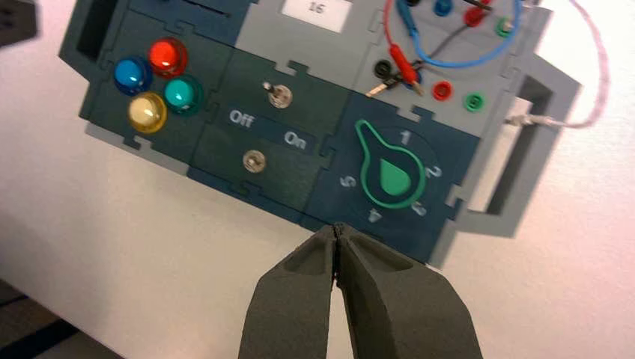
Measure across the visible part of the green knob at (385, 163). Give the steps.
True span ≈ 3.9 cm
Edges: (362, 166), (420, 160)
Apparent span = √((420 − 362)² + (166 − 160)²) = 58 px
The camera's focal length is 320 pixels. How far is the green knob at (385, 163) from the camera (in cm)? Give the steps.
Distance = focal length × true span / apparent span = 320 × 3.9 / 58 = 21.5 cm
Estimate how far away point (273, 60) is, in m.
0.25
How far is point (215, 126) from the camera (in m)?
0.25
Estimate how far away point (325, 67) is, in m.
0.24
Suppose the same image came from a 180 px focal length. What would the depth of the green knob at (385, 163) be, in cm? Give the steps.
Distance = focal length × true span / apparent span = 180 × 3.9 / 58 = 12.1 cm
